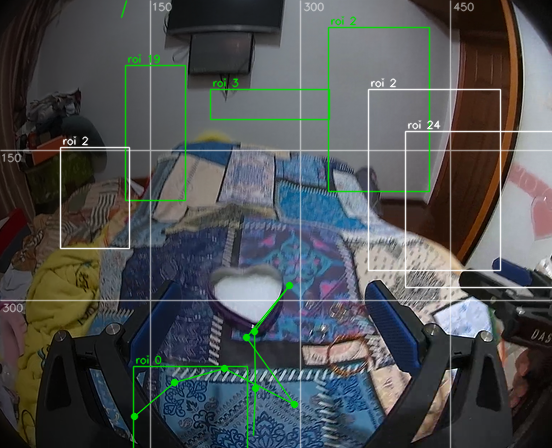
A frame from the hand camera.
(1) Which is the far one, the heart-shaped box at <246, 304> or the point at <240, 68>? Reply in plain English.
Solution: It's the point at <240, 68>.
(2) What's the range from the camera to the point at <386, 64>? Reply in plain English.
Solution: Maybe 1205 millimetres.
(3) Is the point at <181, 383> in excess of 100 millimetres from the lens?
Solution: yes
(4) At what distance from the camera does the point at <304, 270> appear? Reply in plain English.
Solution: It's about 340 millimetres away.
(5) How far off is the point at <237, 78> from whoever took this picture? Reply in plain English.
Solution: 1190 millimetres.
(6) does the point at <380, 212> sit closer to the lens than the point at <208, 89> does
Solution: no
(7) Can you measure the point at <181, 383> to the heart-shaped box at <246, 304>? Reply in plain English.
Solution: Best guess: 127 millimetres.
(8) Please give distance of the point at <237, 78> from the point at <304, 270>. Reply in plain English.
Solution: I'd say 1360 millimetres.
